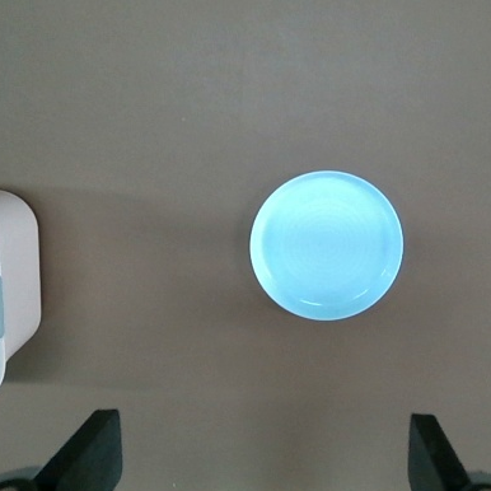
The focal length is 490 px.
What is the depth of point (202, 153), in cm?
58.4
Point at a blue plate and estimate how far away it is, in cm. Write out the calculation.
Location: (326, 234)
Endpoints: (251, 246), (402, 246)
Apparent size = 402 − 251 = 151 px
Physical size ≈ 18.1 cm
Distance from the camera = focal length × physical size / apparent size = 490 × 18.1 / 151 = 58.7 cm
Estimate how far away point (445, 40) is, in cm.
55.9
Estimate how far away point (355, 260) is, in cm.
60.7
